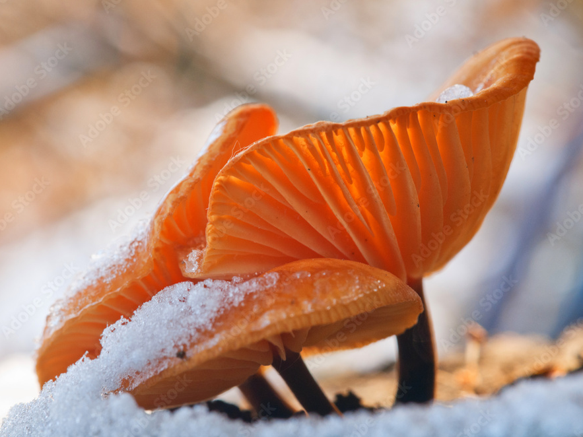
Operator: please estimate depth for the mushroom stem at [416, 358]
Reply in plain English.
Robot: That's 8.9 cm.
Operator: the depth at the clump of mushrooms? Reply in plain English.
Robot: Somewhere near 7.5 cm.
Operator: Estimate depth: the mushroom cap at [374, 181]. Reply in plain English.
Robot: That's 7.3 cm.
Operator: Depth to point [315, 150], please. Reply in plain English.
Robot: Roughly 6.7 cm from the viewpoint.
Operator: From the camera, how far is point [193, 352]? Reply in plain English.
Robot: 6.5 cm or so.
Operator: Where along the depth axis is point [220, 218], counting from the camera? Reply in plain English.
Robot: The camera is 7.0 cm from point [220, 218].
Operator: I want to know how far point [453, 159] is from the camera. Reply in plain English.
Robot: That's 7.3 cm.
